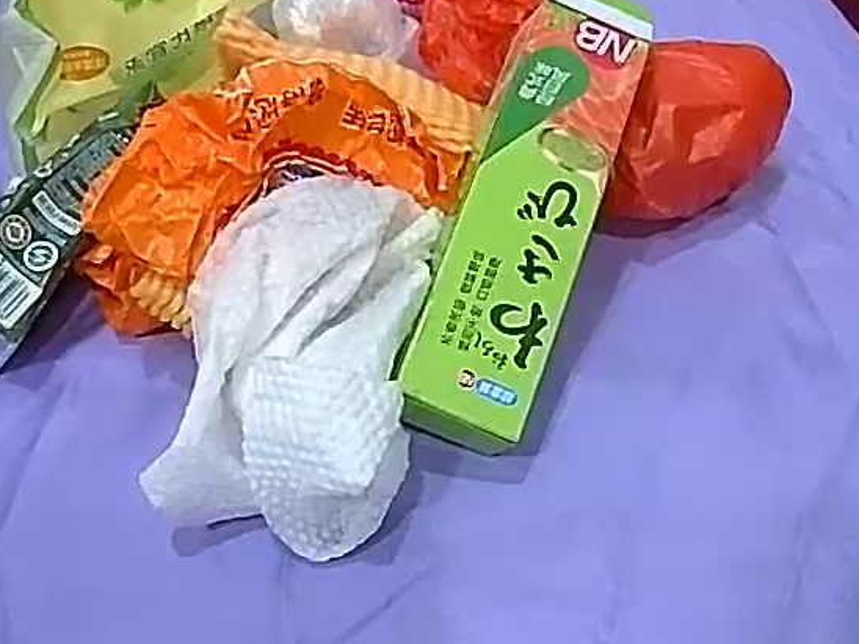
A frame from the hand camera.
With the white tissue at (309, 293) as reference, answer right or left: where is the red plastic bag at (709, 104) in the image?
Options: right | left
right
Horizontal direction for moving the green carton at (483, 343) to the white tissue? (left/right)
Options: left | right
left
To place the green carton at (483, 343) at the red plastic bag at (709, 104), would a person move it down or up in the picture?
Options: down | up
up
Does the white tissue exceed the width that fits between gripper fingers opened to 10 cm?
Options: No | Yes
No
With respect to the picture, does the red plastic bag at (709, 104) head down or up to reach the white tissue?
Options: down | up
down
